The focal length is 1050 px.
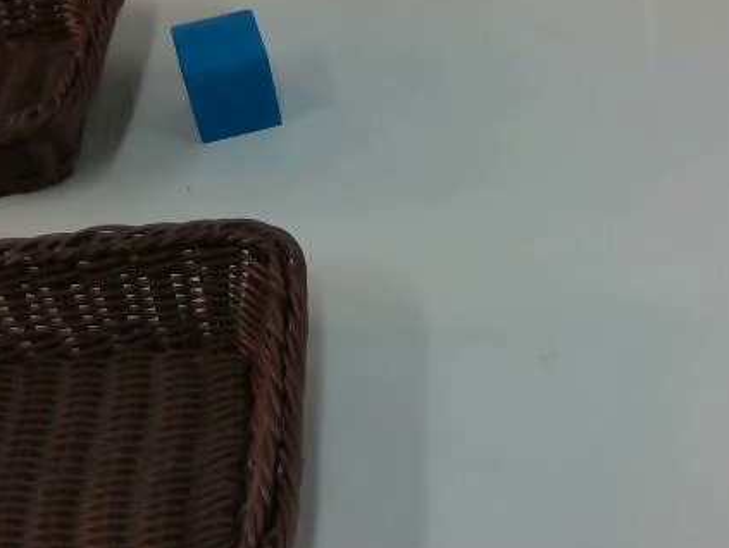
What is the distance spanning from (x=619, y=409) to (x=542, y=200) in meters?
0.142

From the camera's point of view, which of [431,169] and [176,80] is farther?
[176,80]

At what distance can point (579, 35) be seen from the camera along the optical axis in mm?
661

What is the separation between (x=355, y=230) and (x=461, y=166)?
0.074 metres

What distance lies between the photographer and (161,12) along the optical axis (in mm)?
734

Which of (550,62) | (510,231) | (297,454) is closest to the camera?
(297,454)

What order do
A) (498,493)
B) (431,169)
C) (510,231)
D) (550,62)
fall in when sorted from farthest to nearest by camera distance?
1. (550,62)
2. (431,169)
3. (510,231)
4. (498,493)

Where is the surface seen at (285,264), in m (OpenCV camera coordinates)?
(-0.035, -0.004, 0.459)

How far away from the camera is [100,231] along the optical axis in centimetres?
48.9

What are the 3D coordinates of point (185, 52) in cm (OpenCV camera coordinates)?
(-10.0, -12.4, 60.7)

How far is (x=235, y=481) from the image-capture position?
1.468 ft

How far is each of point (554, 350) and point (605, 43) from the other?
245mm

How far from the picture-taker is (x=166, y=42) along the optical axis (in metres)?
0.709

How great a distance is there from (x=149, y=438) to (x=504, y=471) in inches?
6.28

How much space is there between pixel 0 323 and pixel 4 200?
13.4 centimetres

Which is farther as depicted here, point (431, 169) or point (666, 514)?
point (431, 169)

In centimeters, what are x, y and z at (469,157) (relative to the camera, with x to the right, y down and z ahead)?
(5.9, -6.5, 59.5)

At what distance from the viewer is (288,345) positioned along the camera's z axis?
431 mm

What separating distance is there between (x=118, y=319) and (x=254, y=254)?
0.256 feet

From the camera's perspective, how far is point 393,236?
559 mm

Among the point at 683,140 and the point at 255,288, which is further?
the point at 683,140

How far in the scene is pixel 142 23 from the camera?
72.8cm

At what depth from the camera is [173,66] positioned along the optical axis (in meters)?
0.689
